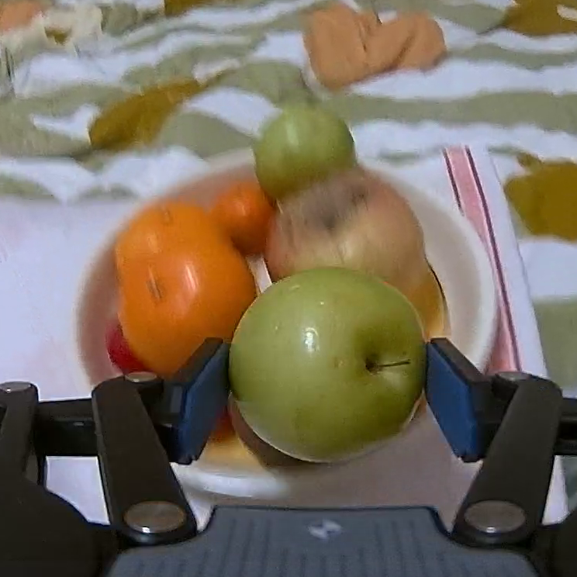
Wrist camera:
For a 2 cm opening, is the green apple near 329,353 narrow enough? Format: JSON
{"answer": false}
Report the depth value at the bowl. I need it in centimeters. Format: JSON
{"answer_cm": 20.6}
